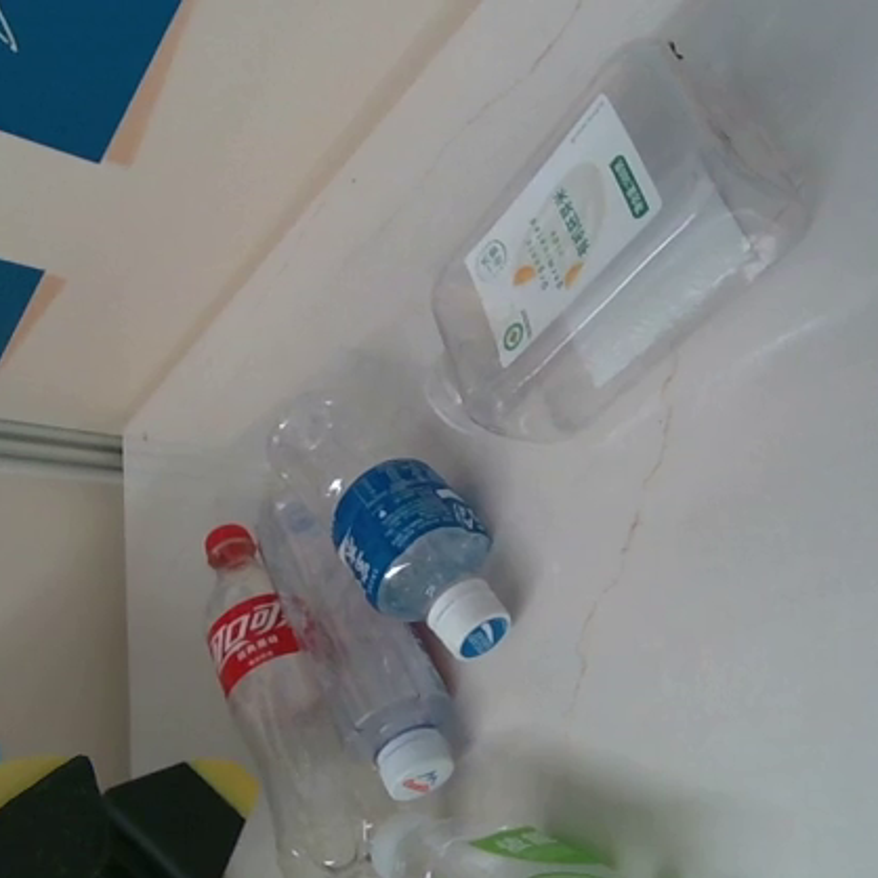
aligned with the green-white label at pixel column 589, row 198 within 2.5 centimeters? True or false?
False.
how far in front of the tool tip is the green-white label at pixel column 589, row 198, along the approach
In cm, please. Use a full sentence.
Looking down the gripper's axis, the fingertips are behind the green-white label at pixel column 589, row 198 by 24.1 centimeters.
